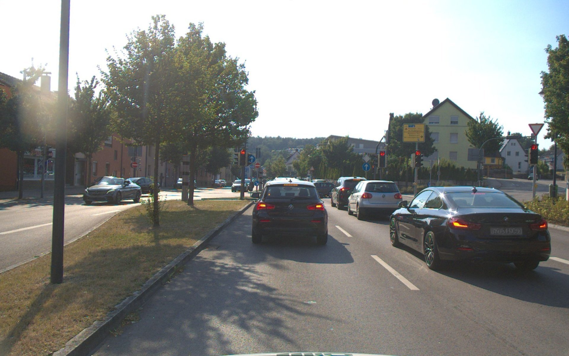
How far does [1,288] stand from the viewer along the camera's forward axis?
577cm

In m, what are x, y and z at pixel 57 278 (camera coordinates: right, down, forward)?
(-2.85, 1.21, 5.87)

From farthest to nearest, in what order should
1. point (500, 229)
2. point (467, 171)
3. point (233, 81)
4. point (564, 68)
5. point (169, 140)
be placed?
point (467, 171) > point (233, 81) > point (564, 68) > point (169, 140) > point (500, 229)

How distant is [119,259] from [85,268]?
2.92 feet

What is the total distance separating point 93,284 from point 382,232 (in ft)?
31.2

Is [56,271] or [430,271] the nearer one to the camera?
[56,271]

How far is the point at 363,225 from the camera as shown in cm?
1588

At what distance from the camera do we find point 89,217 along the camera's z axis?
57.1 feet

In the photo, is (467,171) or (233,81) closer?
(233,81)

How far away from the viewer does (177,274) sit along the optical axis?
7425mm

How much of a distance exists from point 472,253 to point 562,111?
51.9ft

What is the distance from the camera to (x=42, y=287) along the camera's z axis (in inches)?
221

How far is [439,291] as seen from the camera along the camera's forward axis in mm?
6695

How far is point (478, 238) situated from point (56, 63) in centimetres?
633

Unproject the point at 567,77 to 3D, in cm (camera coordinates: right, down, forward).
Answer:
(1090, -363, 1875)

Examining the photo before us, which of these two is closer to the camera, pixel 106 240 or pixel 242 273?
pixel 242 273

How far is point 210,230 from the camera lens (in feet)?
41.5

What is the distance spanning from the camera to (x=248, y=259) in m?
8.92

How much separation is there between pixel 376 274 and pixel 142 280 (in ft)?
11.8

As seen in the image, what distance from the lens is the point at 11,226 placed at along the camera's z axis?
14.0 m

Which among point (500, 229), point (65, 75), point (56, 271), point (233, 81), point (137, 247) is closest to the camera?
point (65, 75)

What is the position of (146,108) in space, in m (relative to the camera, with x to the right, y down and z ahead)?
(-3.58, -1.60, 12.00)

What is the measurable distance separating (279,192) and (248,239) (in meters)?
1.71
